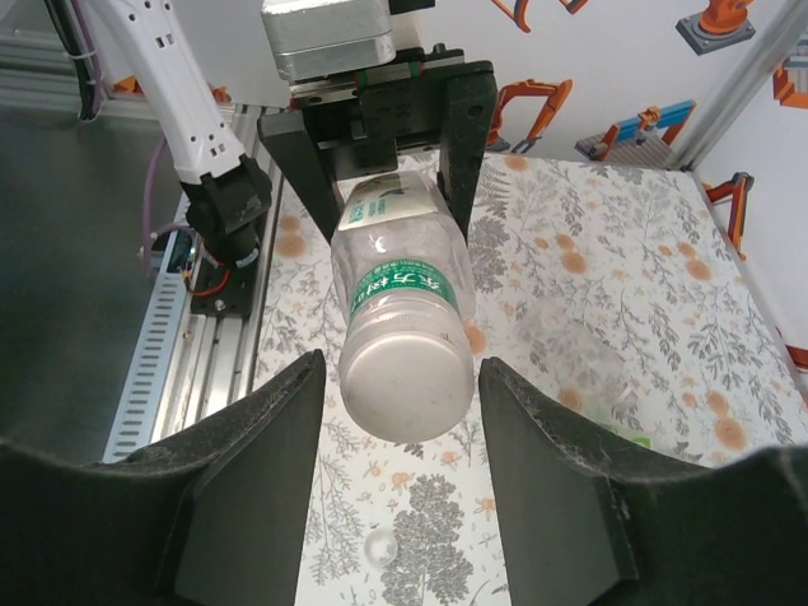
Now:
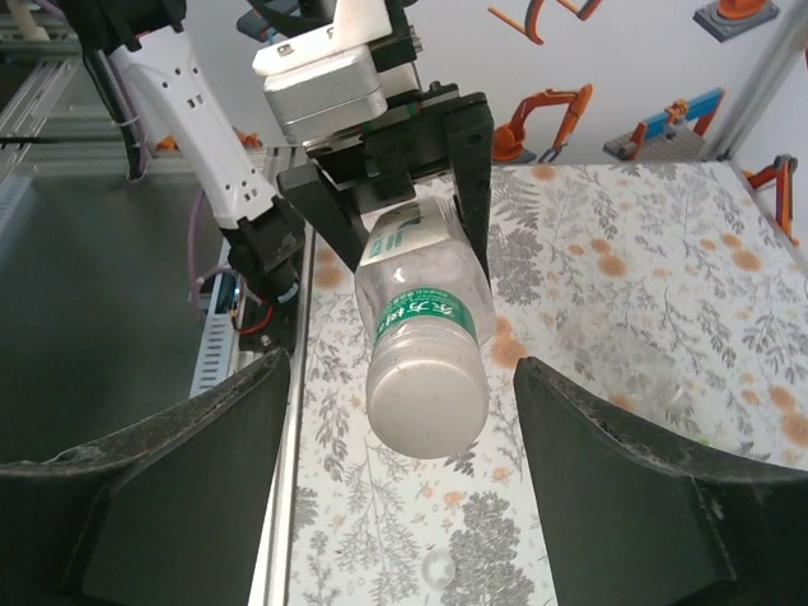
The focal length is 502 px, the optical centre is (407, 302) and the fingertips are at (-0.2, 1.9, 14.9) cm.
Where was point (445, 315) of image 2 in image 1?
[432, 289]
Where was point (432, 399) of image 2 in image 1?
[414, 377]
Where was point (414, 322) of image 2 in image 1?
[398, 294]
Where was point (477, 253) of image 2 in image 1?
[462, 231]
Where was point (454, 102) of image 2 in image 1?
[459, 67]
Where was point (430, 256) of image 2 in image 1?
[417, 227]
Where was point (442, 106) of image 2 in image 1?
[445, 70]
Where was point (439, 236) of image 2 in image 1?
[427, 207]
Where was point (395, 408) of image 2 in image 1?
[373, 384]
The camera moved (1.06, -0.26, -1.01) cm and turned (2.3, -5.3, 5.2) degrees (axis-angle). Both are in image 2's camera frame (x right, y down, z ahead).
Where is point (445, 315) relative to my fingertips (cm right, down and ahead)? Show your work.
Same point in image 1: (432, 289)
Lens distortion: small
Without the rotation = (432, 289) rotated by (-2.3, 5.3, -5.2) degrees = (478, 305)
Parallax in x = 478 - 445 = 33 px
Pixels from centre = 478 - 407 = 71 px
Depth = (focal length · move right - pixels from centre · move ahead) / parallax = (502 · 1.06 - 71 · (-1.01)) / 33 = (532.12 - (-71.71)) / 33 = 603.83 / 33 = 18.3 cm
Right of the camera = (x - centre x) · depth / focal length = (445 - 407) · 18.3 / 502 = 1.4 cm
Down from the camera = (y - centre y) · depth / focal length = (315 - 302) · 18.3 / 502 = 0.5 cm
From the fingertips = (right, down, depth) - fingertips = (1.4, 0.5, 18.3) - (-0.2, 1.9, 14.9) = (1.6, -1.4, 3.4) cm
Would the fingertips close on that exact spot? no
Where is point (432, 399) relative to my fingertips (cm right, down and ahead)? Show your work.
Same point in image 1: (414, 377)
Lens distortion: small
Without the rotation = (414, 377) rotated by (-2.3, 5.3, -5.2) degrees = (469, 395)
Parallax in x = 469 - 432 = 37 px
Pixels from centre = 469 - 407 = 62 px
Depth = (focal length · move right - pixels from centre · move ahead) / parallax = (502 · 1.06 - 62 · (-1.01)) / 37 = (532.12 - (-62.62)) / 37 = 594.74 / 37 = 16.1 cm
Right of the camera = (x - centre x) · depth / focal length = (432 - 407) · 16.1 / 502 = 0.8 cm
Down from the camera = (y - centre y) · depth / focal length = (399 - 302) · 16.1 / 502 = 3.1 cm
From the fingertips = (right, down, depth) - fingertips = (0.8, 3.1, 16.1) - (-0.2, 1.9, 14.9) = (1.0, 1.2, 1.2) cm
Would the fingertips close on that exact spot? maybe
